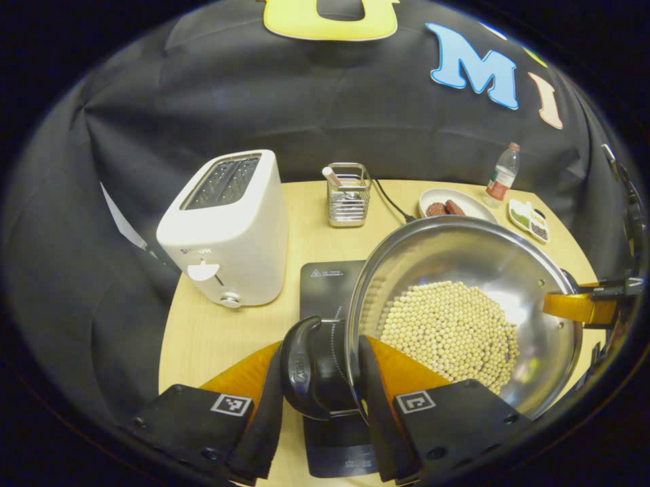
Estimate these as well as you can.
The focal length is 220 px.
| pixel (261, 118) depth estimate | 398 mm |
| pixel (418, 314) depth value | 201 mm |
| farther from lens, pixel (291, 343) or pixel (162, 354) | Pixel (162, 354) |
